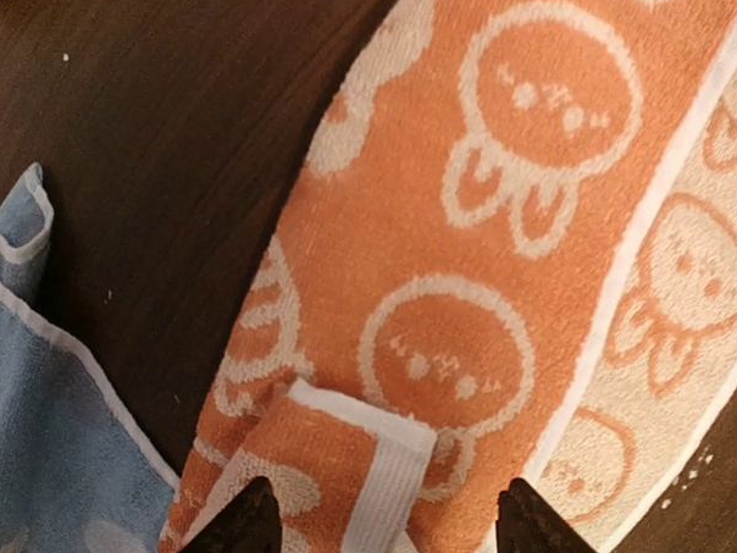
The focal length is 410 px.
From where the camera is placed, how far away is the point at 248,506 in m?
0.076

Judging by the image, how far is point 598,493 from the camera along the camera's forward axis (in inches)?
4.22

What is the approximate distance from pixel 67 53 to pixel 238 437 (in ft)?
0.589

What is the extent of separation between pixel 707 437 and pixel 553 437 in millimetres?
68

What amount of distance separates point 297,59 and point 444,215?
0.071 m

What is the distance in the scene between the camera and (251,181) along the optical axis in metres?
0.122

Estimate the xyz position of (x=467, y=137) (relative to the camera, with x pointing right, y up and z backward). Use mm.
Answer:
(26, 37, -103)

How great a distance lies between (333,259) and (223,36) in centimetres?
9.3

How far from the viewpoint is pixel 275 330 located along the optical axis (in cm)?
10.9

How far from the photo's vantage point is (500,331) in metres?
0.104

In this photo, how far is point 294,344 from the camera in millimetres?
109

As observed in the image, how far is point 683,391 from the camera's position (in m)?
0.103

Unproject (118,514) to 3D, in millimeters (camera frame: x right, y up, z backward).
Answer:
(-107, -99, -132)

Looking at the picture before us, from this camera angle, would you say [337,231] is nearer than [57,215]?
Yes

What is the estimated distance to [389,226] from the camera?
105 millimetres

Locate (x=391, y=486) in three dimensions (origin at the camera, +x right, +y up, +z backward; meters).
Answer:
(0.005, -0.052, -0.093)

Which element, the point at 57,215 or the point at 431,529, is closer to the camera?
the point at 431,529

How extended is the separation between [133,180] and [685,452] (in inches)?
8.52

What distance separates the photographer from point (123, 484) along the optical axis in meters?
0.131

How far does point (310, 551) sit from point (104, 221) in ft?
0.432
